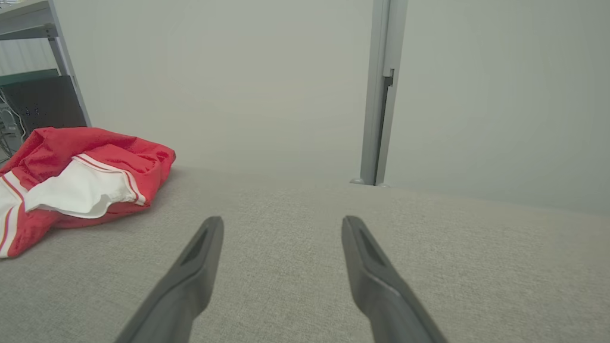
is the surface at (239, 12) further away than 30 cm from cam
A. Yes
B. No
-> A. Yes
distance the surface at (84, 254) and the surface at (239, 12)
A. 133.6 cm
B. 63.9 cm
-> B. 63.9 cm
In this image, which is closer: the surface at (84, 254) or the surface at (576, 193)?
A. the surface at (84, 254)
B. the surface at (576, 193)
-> A. the surface at (84, 254)
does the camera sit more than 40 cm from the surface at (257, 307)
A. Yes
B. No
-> B. No
